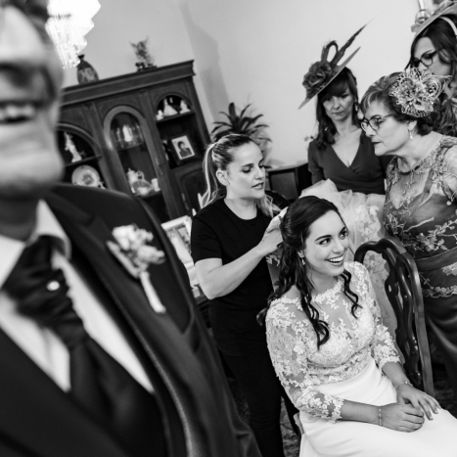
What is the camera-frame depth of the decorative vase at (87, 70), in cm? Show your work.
Opposite edges: (81, 53), (81, 84)
Physical size parallel to the image plane ≈ 26.8 cm
Size in the image = 84 - 53 = 31 px
Focal length ≈ 480 px
Distance = focal length × physical size / size in the image = 480 × 26.8 / 31 = 415.0 cm
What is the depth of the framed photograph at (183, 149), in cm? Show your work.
Opposite edges: (178, 136), (188, 159)
Physical size parallel to the image plane ≈ 24.4 cm
Size in the image = √((188 - 178)² + (159 - 136)²) = 25 px
Distance = focal length × physical size / size in the image = 480 × 24.4 / 25 = 468.5 cm
